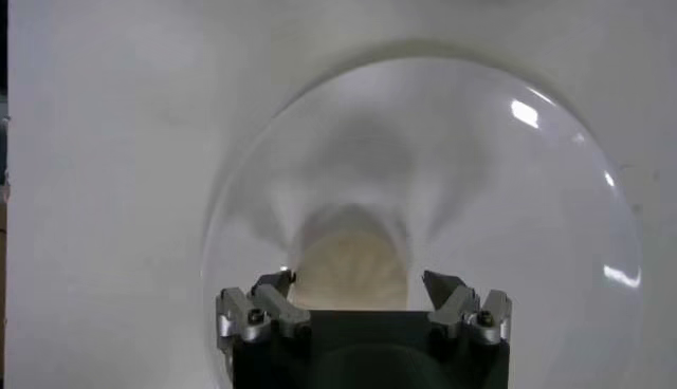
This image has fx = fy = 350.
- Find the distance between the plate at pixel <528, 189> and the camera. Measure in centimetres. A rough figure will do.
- Estimated at 25 cm.
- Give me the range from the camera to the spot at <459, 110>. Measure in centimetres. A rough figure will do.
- It's 24 cm away.
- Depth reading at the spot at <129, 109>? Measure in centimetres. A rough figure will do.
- 24 cm or so.
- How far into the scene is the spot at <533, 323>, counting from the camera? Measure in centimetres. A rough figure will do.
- Estimated at 26 cm.
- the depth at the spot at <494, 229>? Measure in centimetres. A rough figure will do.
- The spot at <494, 229> sits about 26 cm away.
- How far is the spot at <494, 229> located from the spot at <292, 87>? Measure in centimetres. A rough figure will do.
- Around 18 cm, point to point.
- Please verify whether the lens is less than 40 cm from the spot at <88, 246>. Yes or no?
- yes
